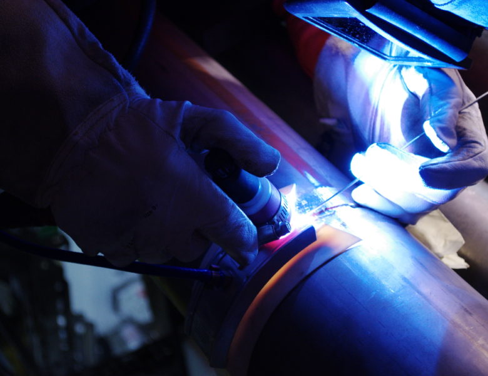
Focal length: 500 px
Query: Give me the width of the welding glove at pixel <401, 116>, please.
Result: 16.4 centimeters
Query: If you measured the glove cuff at pixel <84, 141> with a tape, what would you get along its longest side?
Result: 12.8 centimeters
Query: Measure the straight-line distance from the glove cuff at pixel <84, 141> to the welding glove at pixel <401, 116>.
Result: 33.7 centimeters
Query: Do you think the glove cuff at pixel <84, 141> or the welding glove at pixel <401, 116> is closer to the camera?
Result: the glove cuff
